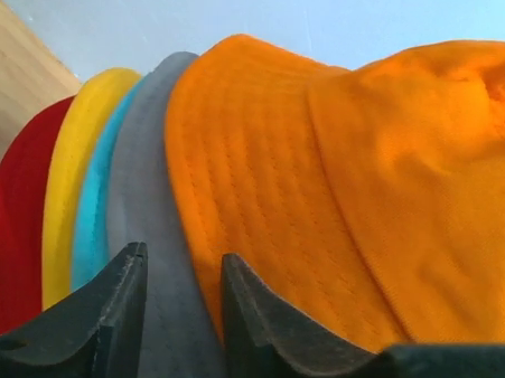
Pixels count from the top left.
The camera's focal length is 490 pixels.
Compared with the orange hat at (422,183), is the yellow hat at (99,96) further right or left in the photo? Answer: Left
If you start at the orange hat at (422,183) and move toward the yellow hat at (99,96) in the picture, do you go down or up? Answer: Up
